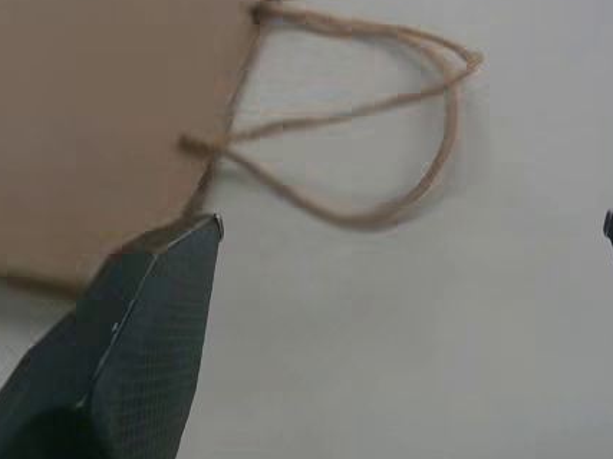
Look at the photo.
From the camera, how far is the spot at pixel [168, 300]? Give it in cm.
7.6 cm
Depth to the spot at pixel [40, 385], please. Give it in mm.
60 mm
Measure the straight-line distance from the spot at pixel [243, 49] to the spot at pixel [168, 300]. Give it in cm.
14.2 cm
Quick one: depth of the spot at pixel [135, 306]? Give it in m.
0.066 m
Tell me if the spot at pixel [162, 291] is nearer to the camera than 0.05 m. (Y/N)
N
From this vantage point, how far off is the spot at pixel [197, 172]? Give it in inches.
6.7 in
